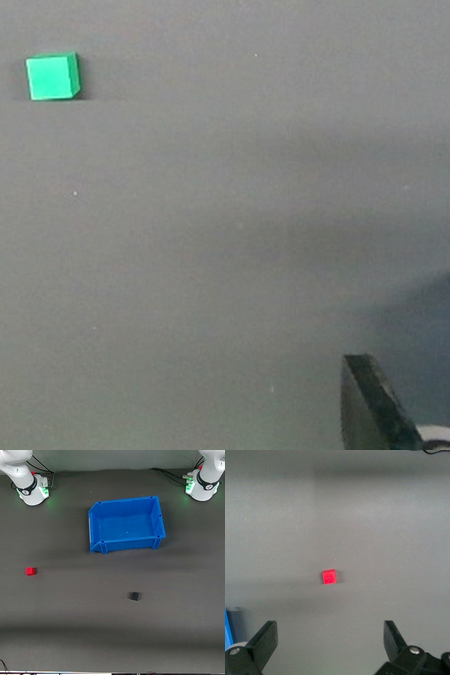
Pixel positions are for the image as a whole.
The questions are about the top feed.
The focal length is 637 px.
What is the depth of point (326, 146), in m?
0.583
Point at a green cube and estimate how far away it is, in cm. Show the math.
Pixel: (51, 76)
Opposite edges: (28, 79), (80, 75)
Size in pixels = √((80 - 28)² + (79 - 75)²) = 52 px
True size ≈ 4.4 cm
Depth = focal length × true size / size in pixels = 637 × 4.4 / 52 = 53.9 cm
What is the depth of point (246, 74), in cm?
56.7
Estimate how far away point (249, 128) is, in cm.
58.1
